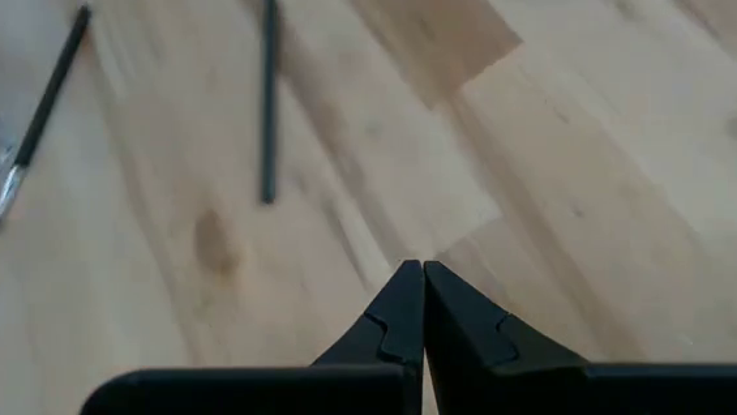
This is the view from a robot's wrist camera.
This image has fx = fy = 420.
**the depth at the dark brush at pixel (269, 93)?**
194 mm

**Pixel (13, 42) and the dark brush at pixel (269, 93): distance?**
220 mm

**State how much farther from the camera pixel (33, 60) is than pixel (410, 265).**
173 mm

